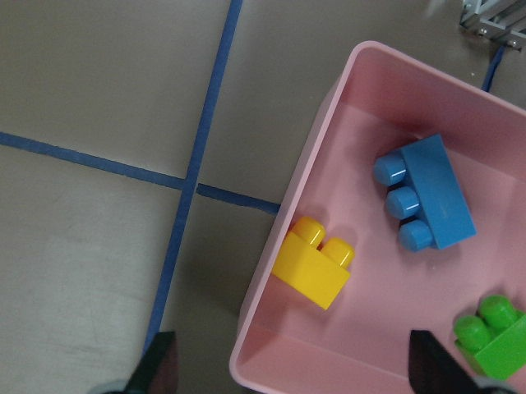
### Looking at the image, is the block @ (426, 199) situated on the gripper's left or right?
right

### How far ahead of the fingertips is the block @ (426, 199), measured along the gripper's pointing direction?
~18.1 centimetres

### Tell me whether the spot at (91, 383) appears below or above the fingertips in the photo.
below

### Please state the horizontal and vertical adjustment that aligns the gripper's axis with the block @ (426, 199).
13.0 centimetres right and 3.8 centimetres up

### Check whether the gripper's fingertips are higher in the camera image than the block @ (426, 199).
no

